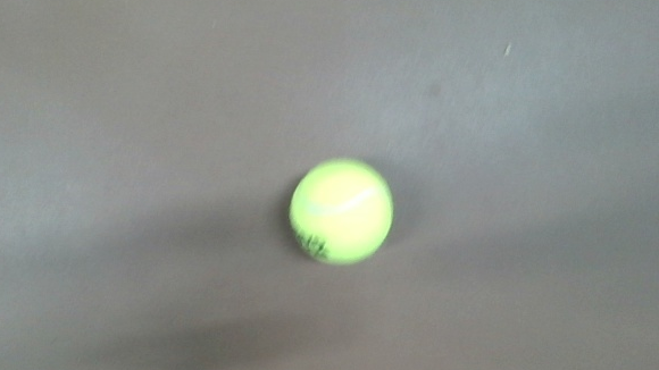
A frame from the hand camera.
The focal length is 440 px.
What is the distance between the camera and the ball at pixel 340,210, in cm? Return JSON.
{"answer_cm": 27}
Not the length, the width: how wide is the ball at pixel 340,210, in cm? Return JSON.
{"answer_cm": 7}
